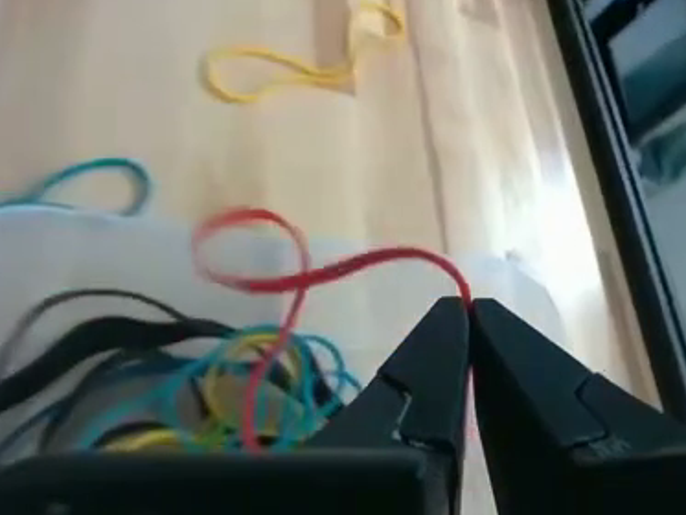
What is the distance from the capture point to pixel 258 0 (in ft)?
1.11

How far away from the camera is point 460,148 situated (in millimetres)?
356

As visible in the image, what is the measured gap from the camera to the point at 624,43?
2059 mm

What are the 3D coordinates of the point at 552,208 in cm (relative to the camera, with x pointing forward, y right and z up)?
(36.8, 13.4, 3.1)

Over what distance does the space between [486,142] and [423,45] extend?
0.08 meters

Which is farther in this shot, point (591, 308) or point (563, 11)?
point (563, 11)

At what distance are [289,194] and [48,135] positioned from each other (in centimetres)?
10.3

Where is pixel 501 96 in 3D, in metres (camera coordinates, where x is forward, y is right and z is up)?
(0.393, 0.108, 0.110)

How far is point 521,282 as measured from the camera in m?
0.33

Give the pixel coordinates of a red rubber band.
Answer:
(320,265)

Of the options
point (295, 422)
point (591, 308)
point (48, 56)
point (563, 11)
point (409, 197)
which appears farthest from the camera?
point (563, 11)

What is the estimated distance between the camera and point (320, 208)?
0.30m

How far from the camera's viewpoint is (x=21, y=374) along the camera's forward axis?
0.20 m

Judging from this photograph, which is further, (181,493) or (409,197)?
(409,197)

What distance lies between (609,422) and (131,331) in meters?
0.18

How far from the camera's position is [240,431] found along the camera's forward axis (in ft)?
0.66

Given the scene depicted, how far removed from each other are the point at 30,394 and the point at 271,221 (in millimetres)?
120

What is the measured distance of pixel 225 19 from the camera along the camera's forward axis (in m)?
0.32
